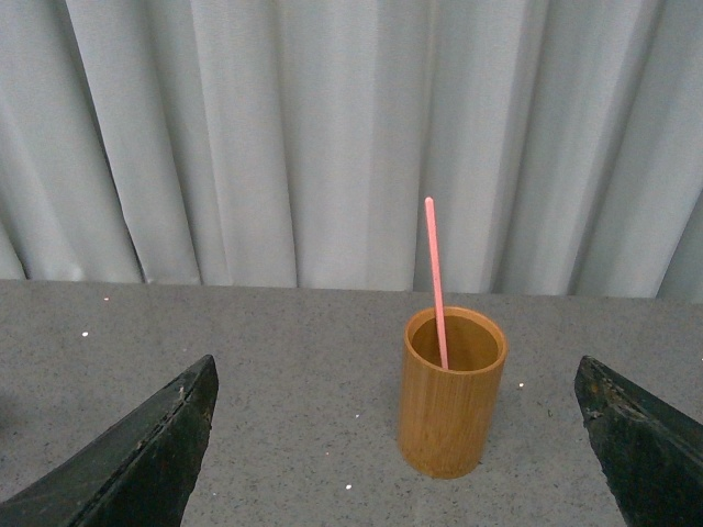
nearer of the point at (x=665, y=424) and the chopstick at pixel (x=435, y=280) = point at (x=665, y=424)
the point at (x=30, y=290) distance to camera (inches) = 24.8
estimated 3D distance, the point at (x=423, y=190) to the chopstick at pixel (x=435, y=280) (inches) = 9.9
